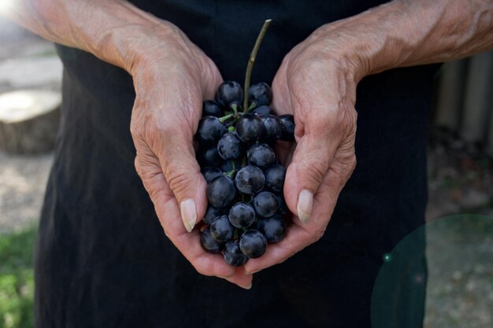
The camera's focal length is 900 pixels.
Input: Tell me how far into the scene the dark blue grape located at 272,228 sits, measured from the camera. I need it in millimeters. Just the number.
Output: 588
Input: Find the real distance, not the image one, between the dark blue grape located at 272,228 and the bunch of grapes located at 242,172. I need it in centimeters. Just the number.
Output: 4.2
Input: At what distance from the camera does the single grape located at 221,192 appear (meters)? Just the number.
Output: 0.579
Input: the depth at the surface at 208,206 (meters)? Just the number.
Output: 0.593
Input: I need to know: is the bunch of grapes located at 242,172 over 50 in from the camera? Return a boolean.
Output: false
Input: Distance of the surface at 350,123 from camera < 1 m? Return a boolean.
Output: true
